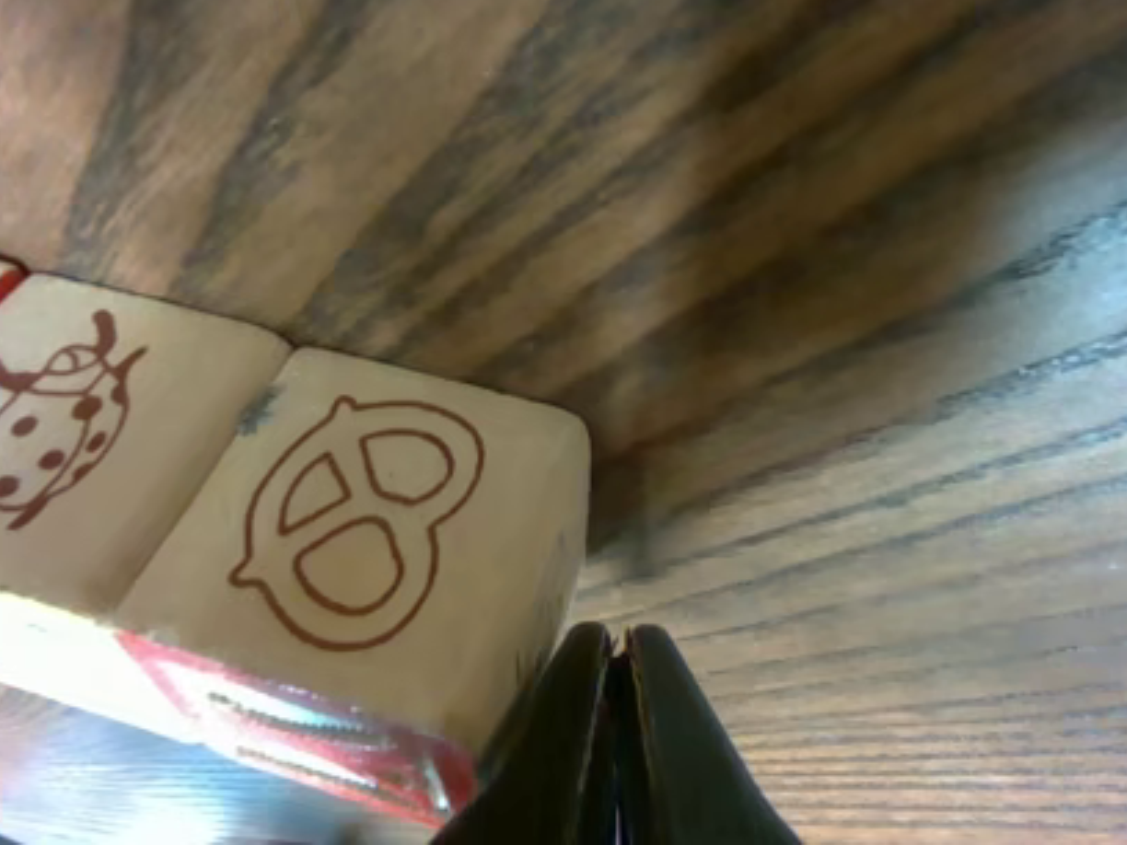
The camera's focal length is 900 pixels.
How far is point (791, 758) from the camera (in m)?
0.127
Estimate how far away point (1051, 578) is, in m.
0.080
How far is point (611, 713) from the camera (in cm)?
7.8
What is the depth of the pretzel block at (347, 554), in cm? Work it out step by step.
True size ≈ 3.2 cm
Opposite edges: (211, 477), (539, 664)
Size in pixels = √((539 − 211)² + (664 − 477)²) = 378 px
Depth = focal length × true size ÷ size in pixels = 900 × 3.2 ÷ 378 = 7.6 cm
